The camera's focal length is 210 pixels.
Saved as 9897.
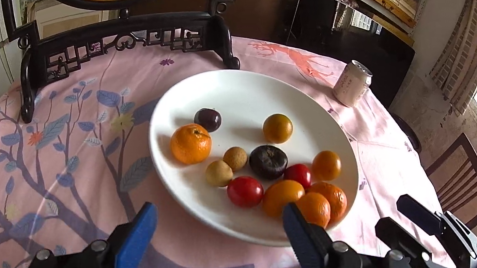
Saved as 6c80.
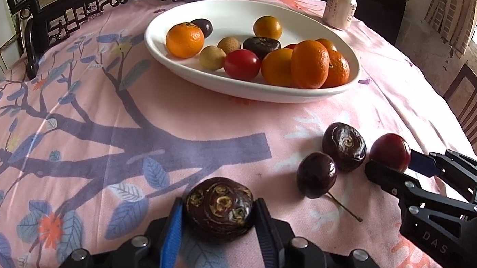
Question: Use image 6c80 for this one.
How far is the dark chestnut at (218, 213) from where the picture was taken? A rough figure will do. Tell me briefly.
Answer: The z-distance from the camera to the dark chestnut at (218, 213) is 10 cm.

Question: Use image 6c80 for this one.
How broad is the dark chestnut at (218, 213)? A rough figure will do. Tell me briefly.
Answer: The span of the dark chestnut at (218, 213) from edge to edge is 4 cm.

